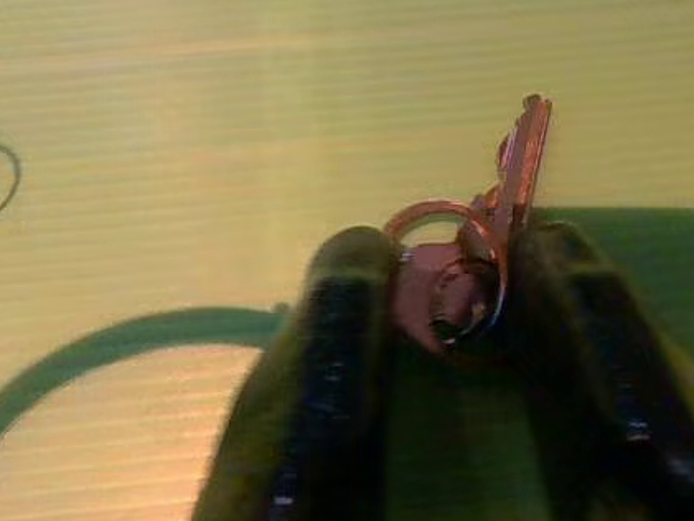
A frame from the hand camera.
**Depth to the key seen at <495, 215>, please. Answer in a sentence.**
The camera is 10.9 cm from the key seen at <495, 215>.

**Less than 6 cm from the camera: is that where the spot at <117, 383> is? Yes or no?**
no

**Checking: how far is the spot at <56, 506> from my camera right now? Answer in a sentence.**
Its depth is about 10.5 cm.

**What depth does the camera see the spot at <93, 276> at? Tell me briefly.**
Roughly 11.7 cm from the viewpoint.

